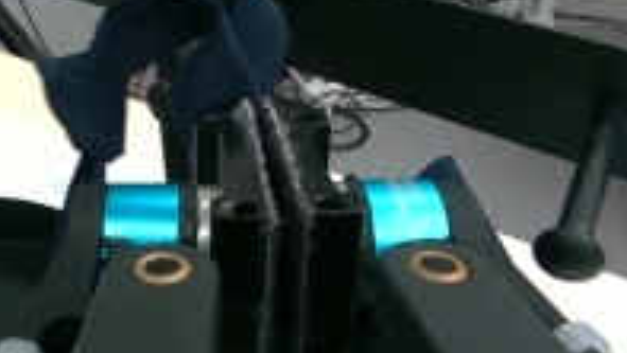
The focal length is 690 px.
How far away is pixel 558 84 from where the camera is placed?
0.422ft

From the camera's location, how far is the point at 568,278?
3.49 inches

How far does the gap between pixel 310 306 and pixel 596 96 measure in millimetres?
70

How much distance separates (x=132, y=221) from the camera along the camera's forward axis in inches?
3.39

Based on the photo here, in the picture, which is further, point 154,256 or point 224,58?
point 224,58

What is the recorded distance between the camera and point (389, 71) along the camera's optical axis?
0.14 meters

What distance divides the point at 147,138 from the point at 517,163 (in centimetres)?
119.0

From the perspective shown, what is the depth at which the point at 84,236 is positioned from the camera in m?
0.08

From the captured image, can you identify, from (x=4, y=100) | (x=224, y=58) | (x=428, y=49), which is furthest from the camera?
(x=4, y=100)

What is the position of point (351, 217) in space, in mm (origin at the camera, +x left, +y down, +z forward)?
(-4, 5, 84)

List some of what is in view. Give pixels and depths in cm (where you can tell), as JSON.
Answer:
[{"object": "dark blue strap", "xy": [186, 52]}, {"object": "black rack bar", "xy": [402, 52], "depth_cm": 13.6}]

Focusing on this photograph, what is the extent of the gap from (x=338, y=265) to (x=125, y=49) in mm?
67

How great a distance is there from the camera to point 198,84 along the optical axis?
115mm

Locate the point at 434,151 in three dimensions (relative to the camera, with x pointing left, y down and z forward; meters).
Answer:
(-0.235, -0.054, 1.472)

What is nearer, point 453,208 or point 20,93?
point 453,208

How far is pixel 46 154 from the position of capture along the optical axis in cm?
36.8

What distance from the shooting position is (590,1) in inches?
80.38
